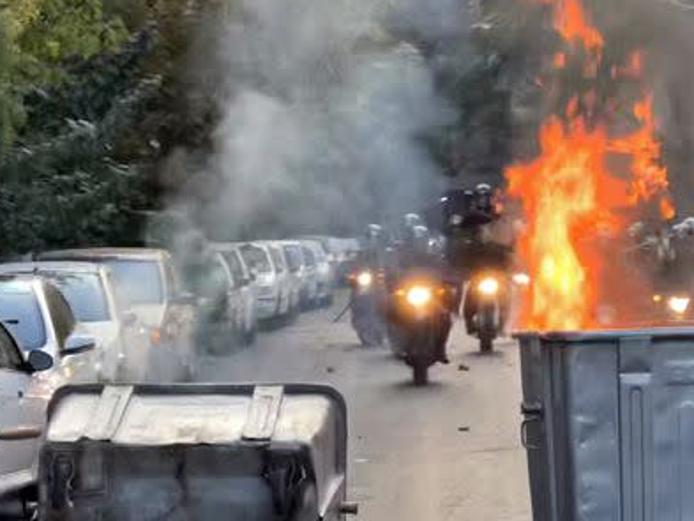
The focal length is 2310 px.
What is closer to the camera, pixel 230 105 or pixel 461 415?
pixel 461 415

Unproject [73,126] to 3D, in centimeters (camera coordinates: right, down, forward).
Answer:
(-351, -173, 2978)

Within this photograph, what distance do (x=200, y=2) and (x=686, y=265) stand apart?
11.5m

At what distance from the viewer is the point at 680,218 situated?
2913cm

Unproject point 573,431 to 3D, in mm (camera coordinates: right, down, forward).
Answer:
(839, 636, 8542)

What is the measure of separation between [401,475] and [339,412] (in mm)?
6301

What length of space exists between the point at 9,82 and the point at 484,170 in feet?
37.4

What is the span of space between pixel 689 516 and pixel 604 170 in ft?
31.1

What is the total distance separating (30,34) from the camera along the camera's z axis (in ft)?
90.1

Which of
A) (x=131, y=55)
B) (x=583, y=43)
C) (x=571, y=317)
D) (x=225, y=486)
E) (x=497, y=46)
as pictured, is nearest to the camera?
(x=225, y=486)

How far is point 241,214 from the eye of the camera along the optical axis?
41.3m

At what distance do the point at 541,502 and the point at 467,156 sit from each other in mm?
28575

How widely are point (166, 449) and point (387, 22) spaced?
38.1m

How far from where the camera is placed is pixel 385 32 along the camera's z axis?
45.5m

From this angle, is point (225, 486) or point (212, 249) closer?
point (225, 486)

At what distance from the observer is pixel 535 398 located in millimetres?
8944

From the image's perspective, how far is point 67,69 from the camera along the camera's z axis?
30.8m

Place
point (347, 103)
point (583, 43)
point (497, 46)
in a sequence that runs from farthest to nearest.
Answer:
point (347, 103)
point (497, 46)
point (583, 43)

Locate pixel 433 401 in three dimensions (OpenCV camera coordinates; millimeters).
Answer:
(843, 1377, 22467)

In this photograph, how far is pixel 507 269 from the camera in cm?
2821

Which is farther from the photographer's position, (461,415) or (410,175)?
(410,175)

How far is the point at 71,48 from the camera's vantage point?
93.8ft

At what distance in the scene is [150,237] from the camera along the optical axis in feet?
105
